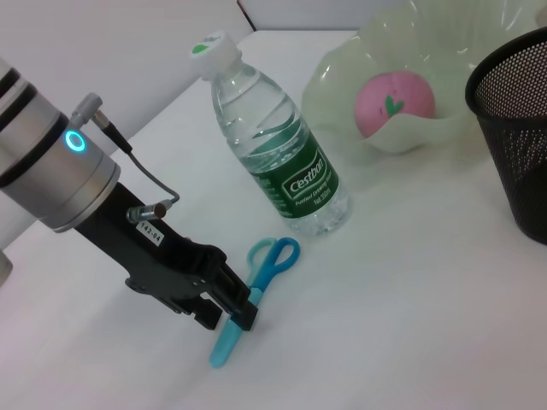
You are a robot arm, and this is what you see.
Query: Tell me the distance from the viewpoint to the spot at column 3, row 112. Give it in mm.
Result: Roughly 258 mm.
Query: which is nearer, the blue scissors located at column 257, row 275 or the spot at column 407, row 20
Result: The blue scissors located at column 257, row 275.
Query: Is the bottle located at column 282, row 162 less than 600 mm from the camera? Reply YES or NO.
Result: YES.
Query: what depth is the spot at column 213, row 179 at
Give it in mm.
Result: Roughly 598 mm.
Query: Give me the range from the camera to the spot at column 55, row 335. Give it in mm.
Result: Roughly 535 mm.
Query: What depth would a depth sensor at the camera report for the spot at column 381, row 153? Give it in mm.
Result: Roughly 471 mm.
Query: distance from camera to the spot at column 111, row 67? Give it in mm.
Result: Roughly 811 mm.
